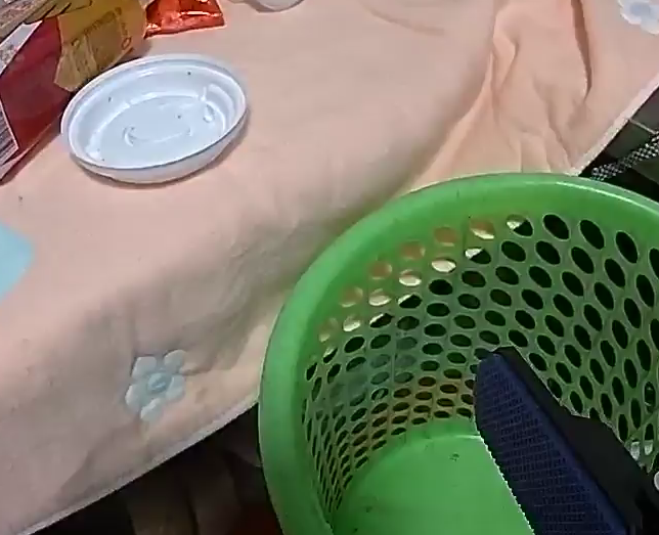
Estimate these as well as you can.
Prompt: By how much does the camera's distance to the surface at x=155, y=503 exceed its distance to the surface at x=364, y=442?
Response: 18.2 centimetres.

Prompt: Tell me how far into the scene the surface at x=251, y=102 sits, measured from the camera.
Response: 32.6 centimetres.

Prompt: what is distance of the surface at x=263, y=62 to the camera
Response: 35.4 centimetres.

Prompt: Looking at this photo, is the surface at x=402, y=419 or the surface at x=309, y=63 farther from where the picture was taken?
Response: The surface at x=402, y=419.

